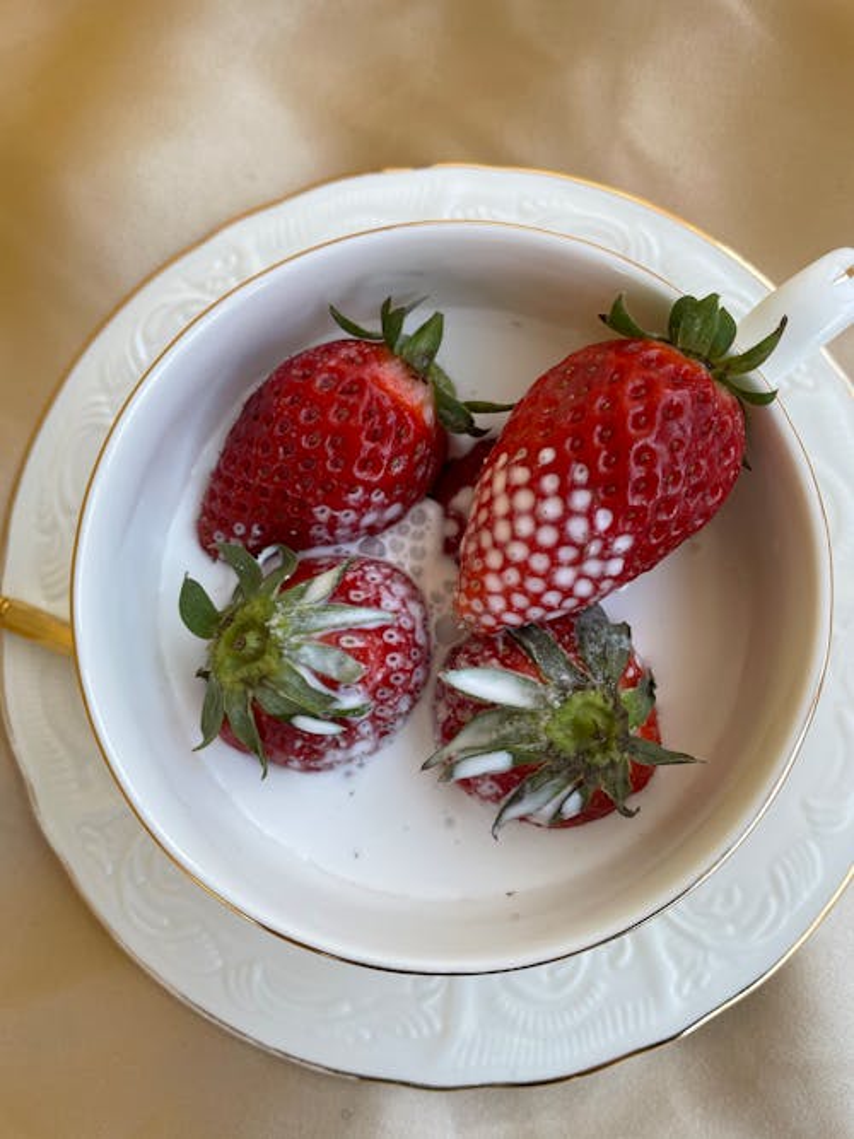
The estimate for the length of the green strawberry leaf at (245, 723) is 1.2 cm.
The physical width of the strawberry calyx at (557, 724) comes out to 3.0 cm.
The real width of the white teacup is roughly 10.2 cm.
